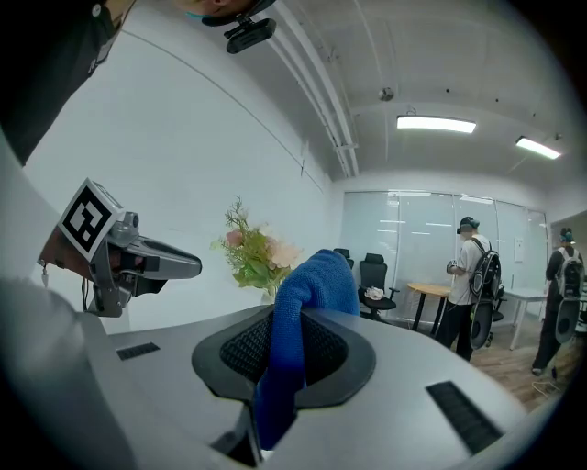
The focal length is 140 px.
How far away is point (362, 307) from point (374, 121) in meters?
3.368

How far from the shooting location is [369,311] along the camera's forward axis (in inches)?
79.36

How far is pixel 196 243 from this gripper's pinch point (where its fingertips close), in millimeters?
876

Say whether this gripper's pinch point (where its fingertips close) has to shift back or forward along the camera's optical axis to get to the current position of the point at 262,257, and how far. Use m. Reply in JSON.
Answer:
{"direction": "forward", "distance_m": 0.121}

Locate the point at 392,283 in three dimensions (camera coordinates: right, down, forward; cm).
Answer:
(178.0, 85.9, 208.4)

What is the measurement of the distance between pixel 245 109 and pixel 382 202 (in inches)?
101.33

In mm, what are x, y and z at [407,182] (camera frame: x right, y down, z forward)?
(2177, -995, 2074)

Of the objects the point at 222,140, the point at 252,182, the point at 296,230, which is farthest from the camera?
the point at 296,230

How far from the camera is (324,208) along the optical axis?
2449 mm

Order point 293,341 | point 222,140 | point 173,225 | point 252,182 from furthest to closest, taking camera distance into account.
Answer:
1. point 252,182
2. point 222,140
3. point 173,225
4. point 293,341

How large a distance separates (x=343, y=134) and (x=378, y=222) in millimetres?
1629

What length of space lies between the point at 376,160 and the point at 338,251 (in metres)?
2.027

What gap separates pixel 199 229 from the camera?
2.532 feet

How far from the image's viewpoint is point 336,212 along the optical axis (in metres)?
2.697

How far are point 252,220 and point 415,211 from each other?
2.697m

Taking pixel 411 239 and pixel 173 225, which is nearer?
pixel 173 225

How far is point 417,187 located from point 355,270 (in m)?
1.963

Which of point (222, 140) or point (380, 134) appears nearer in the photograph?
point (222, 140)

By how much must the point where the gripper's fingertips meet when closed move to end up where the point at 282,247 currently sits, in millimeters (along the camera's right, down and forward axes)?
(-9, -32, 129)

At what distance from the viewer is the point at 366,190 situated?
2.467m

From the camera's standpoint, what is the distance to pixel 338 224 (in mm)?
2649

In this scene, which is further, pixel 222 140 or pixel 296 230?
pixel 296 230

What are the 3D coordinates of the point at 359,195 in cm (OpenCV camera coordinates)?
(135.0, -79.4, 254.0)

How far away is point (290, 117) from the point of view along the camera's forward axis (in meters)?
1.439

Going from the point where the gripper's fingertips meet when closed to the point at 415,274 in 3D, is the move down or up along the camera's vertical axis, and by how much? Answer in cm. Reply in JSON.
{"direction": "down", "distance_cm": 62.9}

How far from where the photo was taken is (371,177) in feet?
7.968

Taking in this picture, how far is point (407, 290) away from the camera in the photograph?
1.932 metres
